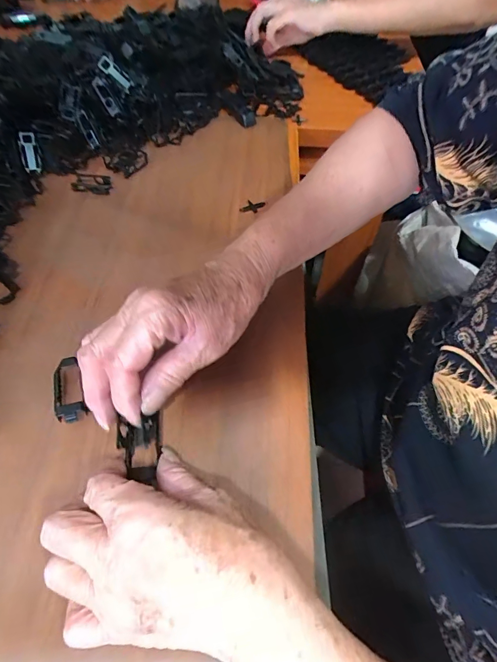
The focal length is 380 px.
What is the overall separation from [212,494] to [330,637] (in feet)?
0.277

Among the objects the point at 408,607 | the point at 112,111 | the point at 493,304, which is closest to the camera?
the point at 493,304

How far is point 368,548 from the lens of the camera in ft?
1.231

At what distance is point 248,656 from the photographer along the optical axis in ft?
0.552

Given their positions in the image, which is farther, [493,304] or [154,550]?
[493,304]

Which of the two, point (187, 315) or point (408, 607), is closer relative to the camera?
point (187, 315)

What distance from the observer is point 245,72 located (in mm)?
511

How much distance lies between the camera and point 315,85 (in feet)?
1.854

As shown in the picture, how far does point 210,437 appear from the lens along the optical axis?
27.9 cm

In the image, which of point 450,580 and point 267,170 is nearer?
point 450,580

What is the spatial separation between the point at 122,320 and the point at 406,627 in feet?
1.160

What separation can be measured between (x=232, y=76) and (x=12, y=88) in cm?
27.0

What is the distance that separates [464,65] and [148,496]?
13.38 inches

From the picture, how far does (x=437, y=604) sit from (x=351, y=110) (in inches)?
22.93

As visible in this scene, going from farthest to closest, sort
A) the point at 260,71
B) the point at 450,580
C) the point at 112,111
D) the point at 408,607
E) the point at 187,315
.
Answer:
the point at 260,71 → the point at 112,111 → the point at 408,607 → the point at 450,580 → the point at 187,315

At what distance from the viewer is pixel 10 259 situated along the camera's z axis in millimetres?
355

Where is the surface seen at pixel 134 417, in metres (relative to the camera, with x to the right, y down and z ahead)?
(-0.069, 0.052, 0.232)

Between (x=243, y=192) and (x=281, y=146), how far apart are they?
0.107 m

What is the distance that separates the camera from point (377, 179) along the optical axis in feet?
1.010

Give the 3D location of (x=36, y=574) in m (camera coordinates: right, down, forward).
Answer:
(-0.124, 0.142, 0.224)

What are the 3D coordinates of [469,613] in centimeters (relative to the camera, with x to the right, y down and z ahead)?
(16.1, 20.5, 27.8)

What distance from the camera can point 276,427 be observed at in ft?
0.936

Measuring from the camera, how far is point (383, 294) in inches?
27.54
